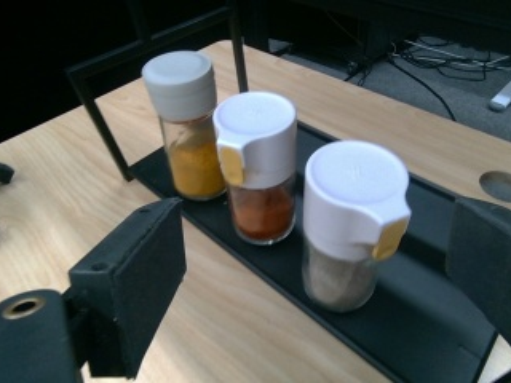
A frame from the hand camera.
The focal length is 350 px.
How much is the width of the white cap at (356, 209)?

5.7 cm

